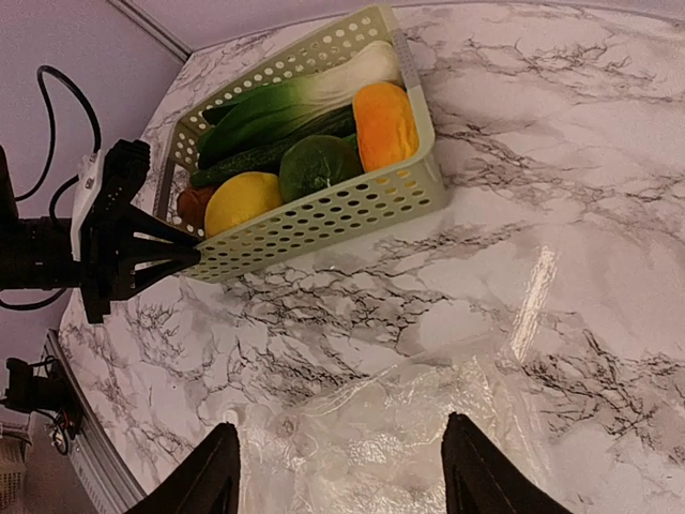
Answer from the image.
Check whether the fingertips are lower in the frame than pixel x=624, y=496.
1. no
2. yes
1
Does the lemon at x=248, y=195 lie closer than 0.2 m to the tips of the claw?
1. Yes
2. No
2
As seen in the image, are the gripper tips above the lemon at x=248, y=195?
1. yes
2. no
2
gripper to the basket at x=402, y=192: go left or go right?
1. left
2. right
2
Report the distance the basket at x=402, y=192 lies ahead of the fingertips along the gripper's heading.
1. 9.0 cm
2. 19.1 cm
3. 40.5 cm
2
